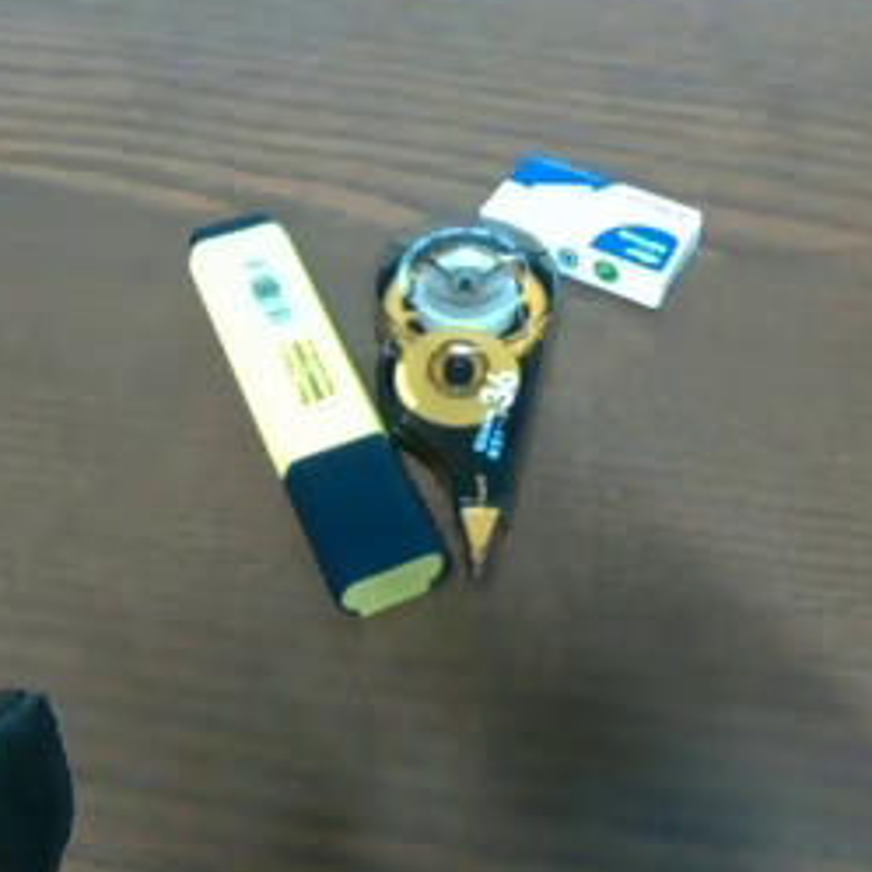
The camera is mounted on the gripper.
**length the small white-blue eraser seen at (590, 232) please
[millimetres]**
55 millimetres

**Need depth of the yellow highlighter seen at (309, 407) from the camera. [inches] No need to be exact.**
10 inches

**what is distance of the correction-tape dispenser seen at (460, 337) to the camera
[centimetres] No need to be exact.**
27 centimetres

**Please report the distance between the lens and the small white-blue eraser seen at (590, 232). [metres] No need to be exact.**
0.30 metres

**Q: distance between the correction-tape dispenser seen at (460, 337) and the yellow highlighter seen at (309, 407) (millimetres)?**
40 millimetres

